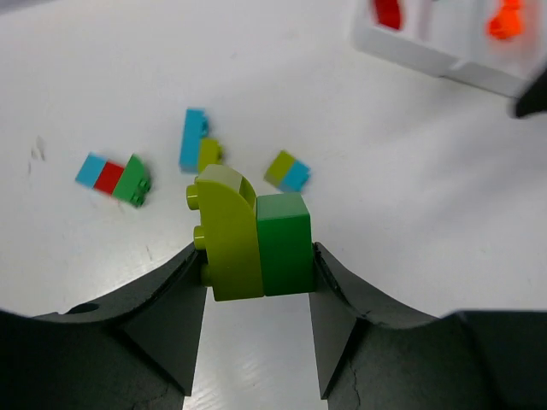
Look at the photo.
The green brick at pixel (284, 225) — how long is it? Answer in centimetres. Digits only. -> 4.0
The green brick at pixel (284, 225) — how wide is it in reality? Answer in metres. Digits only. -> 0.019
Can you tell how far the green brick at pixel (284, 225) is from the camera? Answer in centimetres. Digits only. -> 11.8
